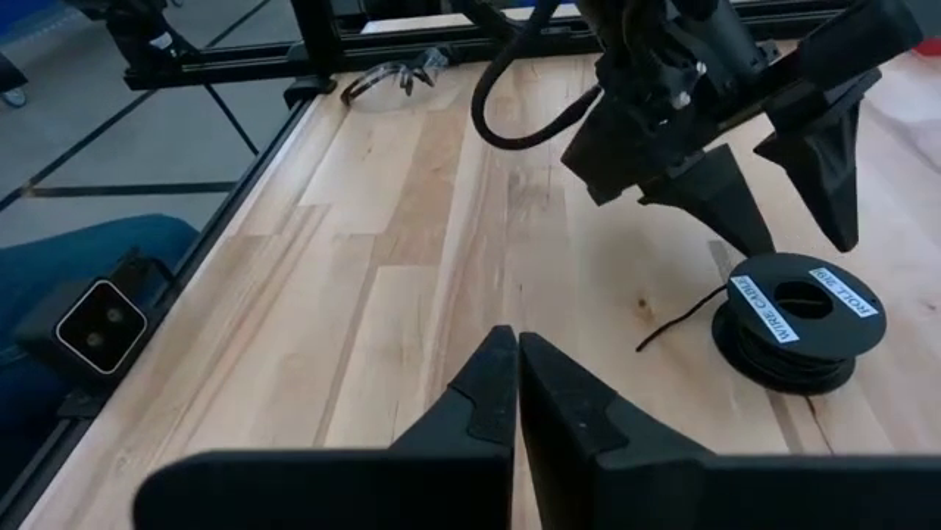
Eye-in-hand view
Question: Are the gripper fingertips closer than 4 inches to the small spool at column 799, row 323?
Answer: no

